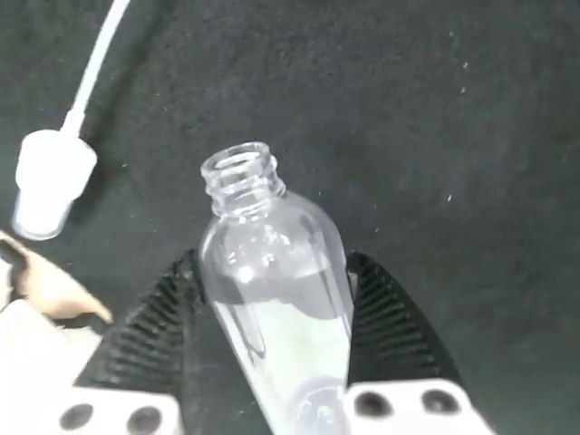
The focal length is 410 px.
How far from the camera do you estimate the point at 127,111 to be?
15.3 cm

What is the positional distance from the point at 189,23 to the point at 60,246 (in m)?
0.114

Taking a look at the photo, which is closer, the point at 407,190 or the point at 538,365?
the point at 407,190

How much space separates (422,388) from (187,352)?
52 millimetres

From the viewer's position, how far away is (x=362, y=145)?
152mm

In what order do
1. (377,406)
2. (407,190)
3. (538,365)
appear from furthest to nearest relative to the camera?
(538,365), (407,190), (377,406)

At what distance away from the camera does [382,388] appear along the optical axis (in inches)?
3.18

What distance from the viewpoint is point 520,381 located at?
20.0cm

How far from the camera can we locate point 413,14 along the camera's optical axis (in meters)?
0.133

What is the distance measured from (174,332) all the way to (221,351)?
0.371 ft

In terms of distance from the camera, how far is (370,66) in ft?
0.459

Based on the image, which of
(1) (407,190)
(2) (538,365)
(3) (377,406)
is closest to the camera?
(3) (377,406)

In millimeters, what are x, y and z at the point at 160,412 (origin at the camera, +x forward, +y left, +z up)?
(78, 24, -38)

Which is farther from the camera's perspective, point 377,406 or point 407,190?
point 407,190

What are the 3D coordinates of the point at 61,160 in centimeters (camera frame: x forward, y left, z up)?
(15.5, 8.4, 1.9)

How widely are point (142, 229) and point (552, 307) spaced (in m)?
0.180

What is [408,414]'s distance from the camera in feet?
0.246

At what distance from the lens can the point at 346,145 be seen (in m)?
0.152

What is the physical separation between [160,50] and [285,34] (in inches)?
1.71

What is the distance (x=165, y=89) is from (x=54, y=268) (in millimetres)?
104

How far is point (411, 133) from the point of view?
0.488 feet

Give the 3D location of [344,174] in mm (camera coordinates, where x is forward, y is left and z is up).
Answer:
(157, -23, 15)

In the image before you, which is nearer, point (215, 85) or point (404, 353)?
point (404, 353)
